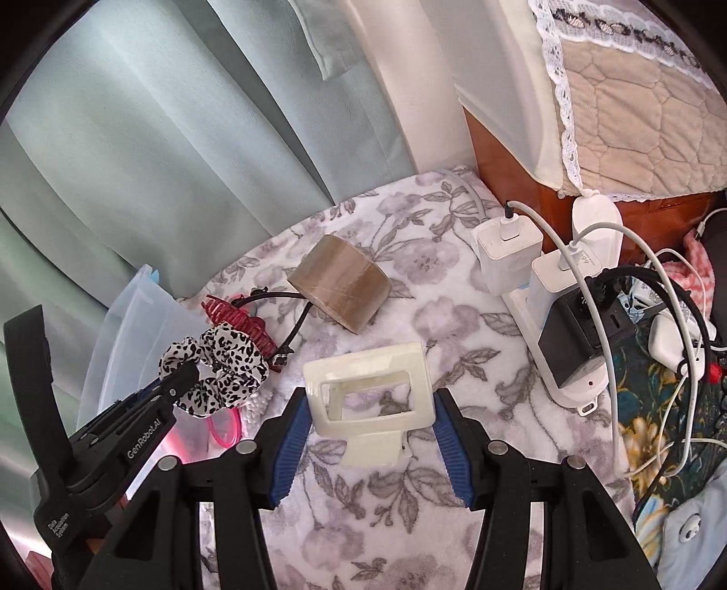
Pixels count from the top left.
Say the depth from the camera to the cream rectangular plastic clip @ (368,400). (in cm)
23.5 centimeters

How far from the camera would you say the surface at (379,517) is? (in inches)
7.1 inches

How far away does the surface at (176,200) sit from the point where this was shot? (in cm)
30.2 centimeters

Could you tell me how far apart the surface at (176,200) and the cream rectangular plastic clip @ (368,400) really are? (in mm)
371 millimeters

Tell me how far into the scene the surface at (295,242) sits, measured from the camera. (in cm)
40.2 centimeters

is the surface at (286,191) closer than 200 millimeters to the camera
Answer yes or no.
no

